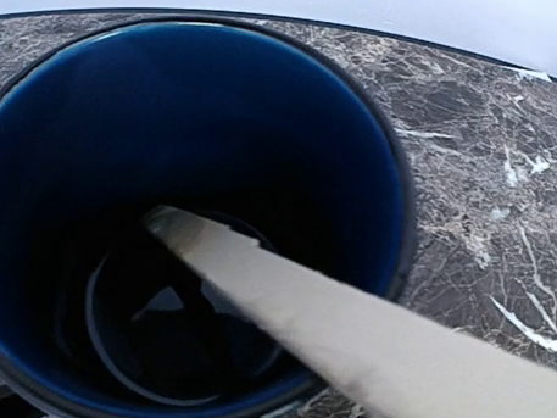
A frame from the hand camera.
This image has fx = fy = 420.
The camera sees pixel (x=434, y=288) at a depth of 16.1 cm.
From the look of it, pixel (x=507, y=290) is 16.6 cm from the camera.
The scene depth at pixel (x=188, y=10) is 25.9 cm.
Looking at pixel (x=461, y=113) and pixel (x=28, y=109), the camera sits closer to pixel (x=28, y=109).
